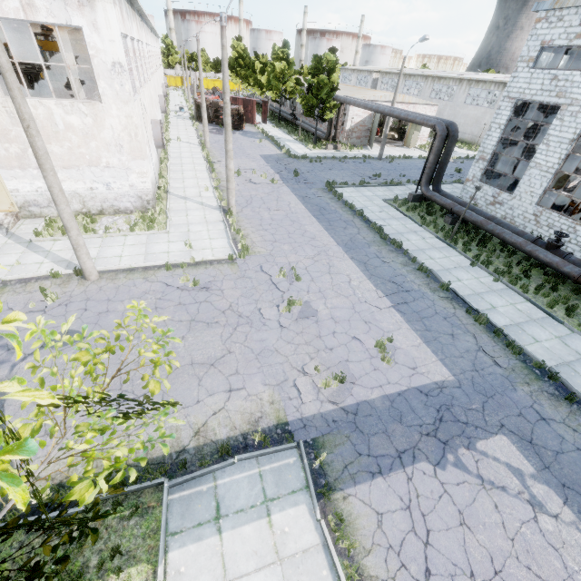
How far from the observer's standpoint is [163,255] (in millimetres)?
13523

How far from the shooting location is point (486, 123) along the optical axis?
38.7 m

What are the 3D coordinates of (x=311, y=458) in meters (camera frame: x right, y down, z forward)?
(0.52, 4.07, 7.02)

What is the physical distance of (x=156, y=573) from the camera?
527 cm

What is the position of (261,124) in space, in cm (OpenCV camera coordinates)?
(-429, -2488, 4362)

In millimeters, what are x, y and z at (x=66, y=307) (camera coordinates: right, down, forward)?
(-7992, 600, 10375)

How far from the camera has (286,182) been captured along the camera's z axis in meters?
23.2

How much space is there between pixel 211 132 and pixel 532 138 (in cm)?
3299

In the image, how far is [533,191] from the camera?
18.1 metres

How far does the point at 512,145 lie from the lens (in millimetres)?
21422

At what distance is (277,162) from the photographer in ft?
90.4

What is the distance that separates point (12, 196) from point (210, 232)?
975 cm

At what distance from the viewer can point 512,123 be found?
2025 centimetres

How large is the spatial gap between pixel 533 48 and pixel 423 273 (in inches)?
625

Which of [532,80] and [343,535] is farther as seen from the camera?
[532,80]

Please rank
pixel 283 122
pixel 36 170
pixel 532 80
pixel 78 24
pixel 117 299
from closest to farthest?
1. pixel 117 299
2. pixel 78 24
3. pixel 36 170
4. pixel 532 80
5. pixel 283 122

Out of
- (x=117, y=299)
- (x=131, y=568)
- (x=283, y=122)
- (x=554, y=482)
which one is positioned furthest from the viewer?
(x=283, y=122)

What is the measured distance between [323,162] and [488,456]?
27398 millimetres

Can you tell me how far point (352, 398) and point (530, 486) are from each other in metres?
4.46

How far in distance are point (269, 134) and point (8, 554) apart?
41648mm

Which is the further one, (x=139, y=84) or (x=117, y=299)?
(x=139, y=84)

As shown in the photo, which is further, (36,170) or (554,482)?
(36,170)

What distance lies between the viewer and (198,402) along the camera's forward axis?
792 centimetres
